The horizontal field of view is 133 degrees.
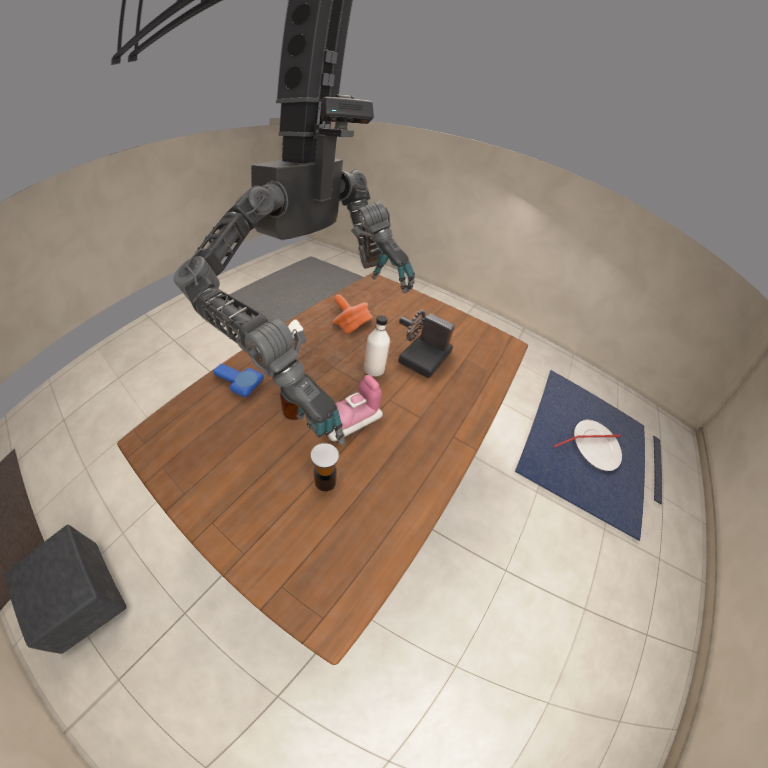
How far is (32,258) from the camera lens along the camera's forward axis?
5.332 feet

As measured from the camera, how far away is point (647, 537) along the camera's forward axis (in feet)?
5.525

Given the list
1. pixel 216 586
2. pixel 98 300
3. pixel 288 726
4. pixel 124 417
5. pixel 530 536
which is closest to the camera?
pixel 288 726

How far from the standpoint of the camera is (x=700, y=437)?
94.94 inches

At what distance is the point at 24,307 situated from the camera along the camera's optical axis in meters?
1.736

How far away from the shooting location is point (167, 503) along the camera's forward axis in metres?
0.826

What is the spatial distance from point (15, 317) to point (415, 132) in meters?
4.403

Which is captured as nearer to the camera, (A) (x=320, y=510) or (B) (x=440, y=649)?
(A) (x=320, y=510)

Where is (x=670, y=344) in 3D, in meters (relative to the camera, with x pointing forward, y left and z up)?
(2.379, -2.825, 0.390)

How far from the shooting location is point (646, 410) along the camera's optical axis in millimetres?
2669

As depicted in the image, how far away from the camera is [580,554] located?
1611 mm

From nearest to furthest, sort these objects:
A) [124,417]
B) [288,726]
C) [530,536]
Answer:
[288,726]
[530,536]
[124,417]

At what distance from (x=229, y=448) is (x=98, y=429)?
5.508 feet

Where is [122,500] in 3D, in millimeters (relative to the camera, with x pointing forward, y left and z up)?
(1447, 1556, -693)

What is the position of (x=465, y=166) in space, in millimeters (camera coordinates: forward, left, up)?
(2647, -787, 2101)

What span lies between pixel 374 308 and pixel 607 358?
8.770ft

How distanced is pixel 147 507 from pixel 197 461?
1013 mm

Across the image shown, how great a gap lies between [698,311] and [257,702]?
424.5cm

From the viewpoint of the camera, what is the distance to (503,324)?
3.276m

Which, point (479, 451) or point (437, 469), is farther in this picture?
point (479, 451)

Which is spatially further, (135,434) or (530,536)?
(530,536)

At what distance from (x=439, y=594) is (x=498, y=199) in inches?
125.86

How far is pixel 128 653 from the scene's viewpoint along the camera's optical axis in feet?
2.876
